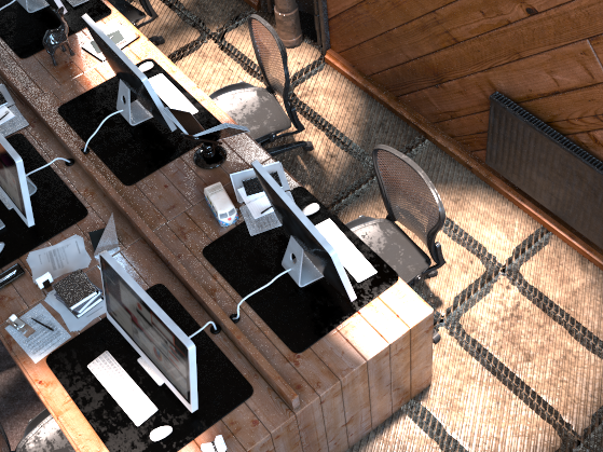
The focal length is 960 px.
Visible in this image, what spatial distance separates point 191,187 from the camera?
5402 mm

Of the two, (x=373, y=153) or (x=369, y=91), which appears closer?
(x=373, y=153)

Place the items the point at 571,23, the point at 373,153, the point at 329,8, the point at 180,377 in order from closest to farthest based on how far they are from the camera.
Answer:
the point at 180,377, the point at 571,23, the point at 373,153, the point at 329,8

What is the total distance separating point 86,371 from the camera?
4728 millimetres

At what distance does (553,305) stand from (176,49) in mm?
3463

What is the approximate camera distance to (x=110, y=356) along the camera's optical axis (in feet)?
15.6

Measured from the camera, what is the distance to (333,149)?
21.2 ft

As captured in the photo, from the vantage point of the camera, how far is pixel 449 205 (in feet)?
20.0

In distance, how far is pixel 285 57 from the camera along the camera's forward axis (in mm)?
5522

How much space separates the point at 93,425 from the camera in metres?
4.55

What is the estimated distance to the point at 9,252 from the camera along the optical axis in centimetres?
522

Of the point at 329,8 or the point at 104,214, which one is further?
the point at 329,8

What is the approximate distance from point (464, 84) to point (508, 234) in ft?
3.19

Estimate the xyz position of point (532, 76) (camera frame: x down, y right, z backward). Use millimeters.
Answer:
(-837, 1289, -5253)

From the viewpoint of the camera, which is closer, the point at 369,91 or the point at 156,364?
the point at 156,364

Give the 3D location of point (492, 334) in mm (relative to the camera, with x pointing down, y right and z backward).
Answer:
(626, 1099, -5493)

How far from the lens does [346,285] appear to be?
460cm

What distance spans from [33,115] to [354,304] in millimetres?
2405

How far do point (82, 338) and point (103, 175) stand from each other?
1.08 m

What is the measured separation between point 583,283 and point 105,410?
2849mm

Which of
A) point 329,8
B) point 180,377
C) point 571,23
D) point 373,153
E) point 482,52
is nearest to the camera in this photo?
point 180,377

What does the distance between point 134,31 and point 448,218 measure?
238 cm

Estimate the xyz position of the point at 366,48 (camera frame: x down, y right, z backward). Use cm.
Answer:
(-123, 45, -655)
